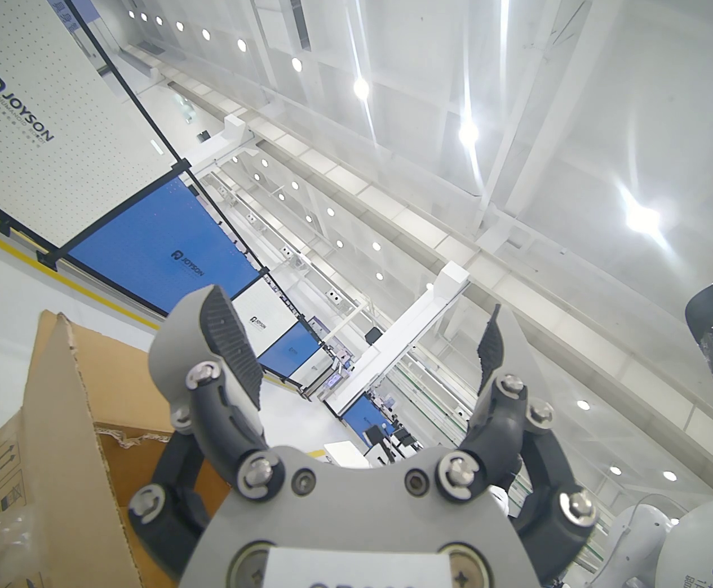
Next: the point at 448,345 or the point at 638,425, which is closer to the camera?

point at 638,425

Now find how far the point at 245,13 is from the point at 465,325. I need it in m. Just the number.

13.54

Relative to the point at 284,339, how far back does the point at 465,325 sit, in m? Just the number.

5.62

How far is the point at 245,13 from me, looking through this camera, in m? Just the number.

8.58

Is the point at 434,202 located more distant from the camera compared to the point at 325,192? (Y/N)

N

